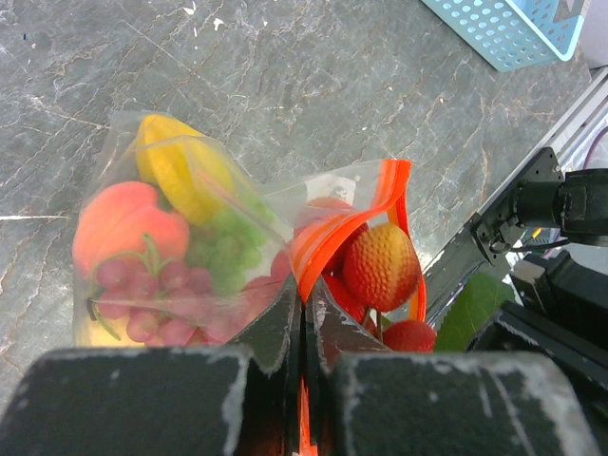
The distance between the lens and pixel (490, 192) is 0.509 m.
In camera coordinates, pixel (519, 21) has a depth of 0.397 m.
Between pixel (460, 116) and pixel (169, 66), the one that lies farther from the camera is pixel (460, 116).
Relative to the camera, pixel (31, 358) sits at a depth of 0.287 m.
